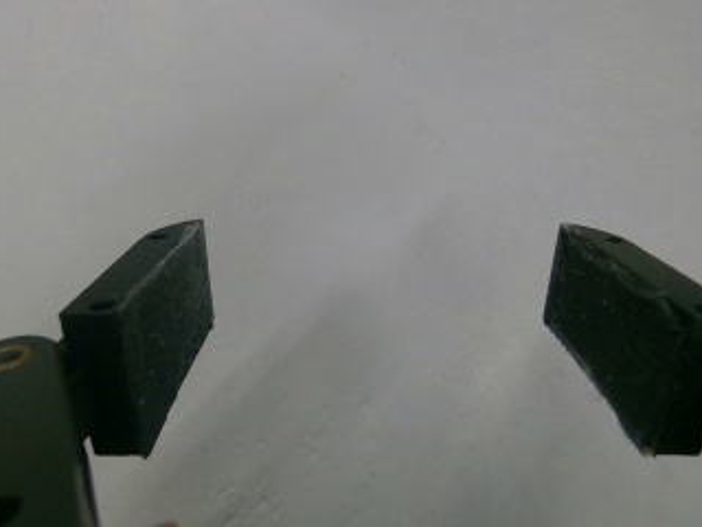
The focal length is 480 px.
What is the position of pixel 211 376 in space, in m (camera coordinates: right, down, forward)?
(-0.041, 0.033, 0.140)

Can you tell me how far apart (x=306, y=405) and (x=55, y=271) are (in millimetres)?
92

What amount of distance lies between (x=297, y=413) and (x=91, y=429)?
0.225 feet

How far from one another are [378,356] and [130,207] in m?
0.097

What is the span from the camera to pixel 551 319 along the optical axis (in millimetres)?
106

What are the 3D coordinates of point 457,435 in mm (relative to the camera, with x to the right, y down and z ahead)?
(30, 48, 133)

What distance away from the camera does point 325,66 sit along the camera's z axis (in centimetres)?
18.2

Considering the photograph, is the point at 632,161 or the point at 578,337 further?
the point at 632,161

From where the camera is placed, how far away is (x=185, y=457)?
0.132 metres

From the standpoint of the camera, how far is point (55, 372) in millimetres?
66

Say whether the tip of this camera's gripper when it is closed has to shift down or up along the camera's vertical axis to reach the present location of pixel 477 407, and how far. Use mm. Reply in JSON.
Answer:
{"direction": "down", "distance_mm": 46}

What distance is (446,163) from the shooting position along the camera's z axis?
0.167m

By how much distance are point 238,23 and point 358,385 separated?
0.491ft

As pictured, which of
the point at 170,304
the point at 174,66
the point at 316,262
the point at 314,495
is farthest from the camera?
the point at 174,66

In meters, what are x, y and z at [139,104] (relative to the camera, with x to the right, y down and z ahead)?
(-0.079, -0.059, 0.176)

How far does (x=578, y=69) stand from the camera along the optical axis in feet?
0.598

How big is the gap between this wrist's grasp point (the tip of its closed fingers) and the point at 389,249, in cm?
4.7

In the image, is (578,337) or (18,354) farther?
(578,337)

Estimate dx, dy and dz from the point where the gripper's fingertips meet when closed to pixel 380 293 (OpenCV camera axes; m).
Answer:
(0.005, 0.014, 0.041)

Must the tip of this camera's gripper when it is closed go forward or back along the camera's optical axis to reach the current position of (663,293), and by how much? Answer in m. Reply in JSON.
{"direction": "back", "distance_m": 0.032}

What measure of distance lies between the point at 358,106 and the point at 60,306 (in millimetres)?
121

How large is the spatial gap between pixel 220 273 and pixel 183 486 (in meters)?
0.062

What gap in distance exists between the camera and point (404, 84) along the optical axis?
0.179m

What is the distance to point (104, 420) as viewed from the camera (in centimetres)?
7.5

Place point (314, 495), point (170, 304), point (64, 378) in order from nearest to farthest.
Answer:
point (64, 378) < point (170, 304) < point (314, 495)

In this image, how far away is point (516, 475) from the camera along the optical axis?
0.424 feet

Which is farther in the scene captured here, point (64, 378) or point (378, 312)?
point (378, 312)
